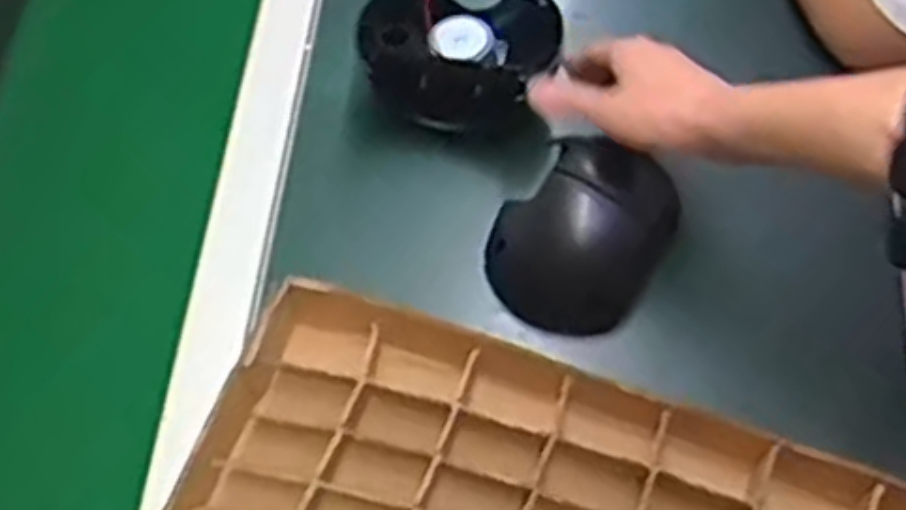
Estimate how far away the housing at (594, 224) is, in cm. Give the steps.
Edge pixels: (631, 150), (530, 328)
Physical span: about 12.5 cm
Apparent span = sqrt((631 - 530)^2 + (328 - 150)^2) = 205 px
Focal length: about 1150 px
Depth = focal length * physical span / apparent span = 1150 * 12.5 / 205 = 70.1 cm
